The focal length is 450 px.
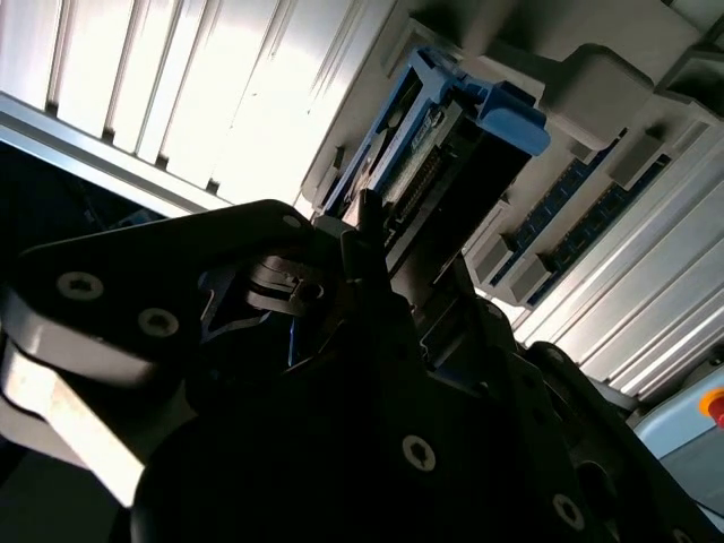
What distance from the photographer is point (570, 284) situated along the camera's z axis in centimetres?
37.2

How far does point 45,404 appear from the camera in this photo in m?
0.071

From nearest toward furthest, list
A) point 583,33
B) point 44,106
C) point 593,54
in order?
point 593,54 → point 583,33 → point 44,106

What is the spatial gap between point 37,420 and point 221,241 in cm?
4.5

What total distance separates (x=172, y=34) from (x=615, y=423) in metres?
0.315

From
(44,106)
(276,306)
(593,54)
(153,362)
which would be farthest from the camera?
(44,106)

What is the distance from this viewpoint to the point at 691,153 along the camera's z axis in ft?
1.027

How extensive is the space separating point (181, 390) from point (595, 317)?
392 mm

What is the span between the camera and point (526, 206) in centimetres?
32.6

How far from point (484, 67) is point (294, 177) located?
0.149m

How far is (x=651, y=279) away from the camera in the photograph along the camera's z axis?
36.7 cm

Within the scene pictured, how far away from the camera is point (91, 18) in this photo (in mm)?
280

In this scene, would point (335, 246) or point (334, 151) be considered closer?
point (335, 246)

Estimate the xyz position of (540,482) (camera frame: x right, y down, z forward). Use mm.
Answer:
(28, 34, 70)

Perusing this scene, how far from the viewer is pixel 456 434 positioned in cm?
7.6

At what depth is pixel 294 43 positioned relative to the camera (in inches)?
11.20

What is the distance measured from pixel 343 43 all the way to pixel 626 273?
284 millimetres

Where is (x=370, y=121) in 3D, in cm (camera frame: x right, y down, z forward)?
(0.7, -10.0, 30.3)

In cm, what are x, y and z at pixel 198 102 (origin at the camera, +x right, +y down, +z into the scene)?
(-11.1, -11.4, 30.5)

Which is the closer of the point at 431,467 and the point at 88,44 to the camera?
the point at 431,467

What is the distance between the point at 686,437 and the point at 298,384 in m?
0.476

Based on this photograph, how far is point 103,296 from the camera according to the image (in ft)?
0.232

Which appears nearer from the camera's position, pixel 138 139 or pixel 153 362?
pixel 153 362
